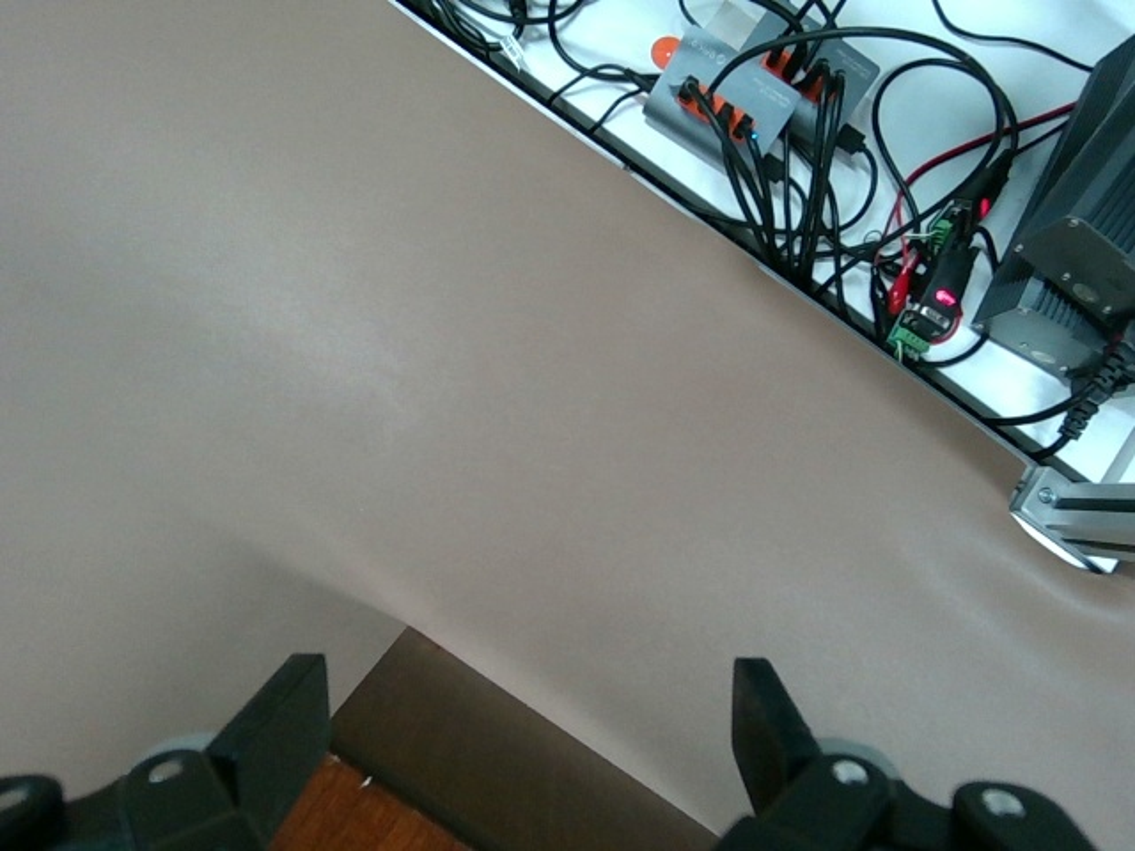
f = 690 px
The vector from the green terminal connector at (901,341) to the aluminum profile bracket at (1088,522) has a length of 170 mm.
